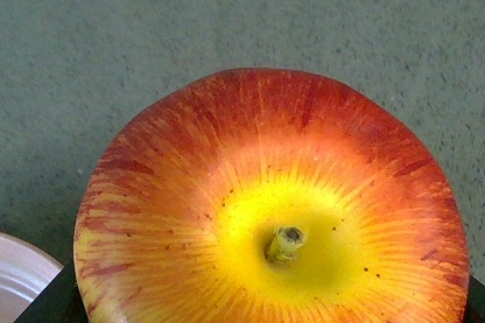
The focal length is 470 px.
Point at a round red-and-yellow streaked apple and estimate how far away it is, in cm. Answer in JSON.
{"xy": [272, 251], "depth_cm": 7.2}
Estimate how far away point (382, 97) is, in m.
0.295
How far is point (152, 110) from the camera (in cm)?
8.3
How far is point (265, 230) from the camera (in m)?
0.073
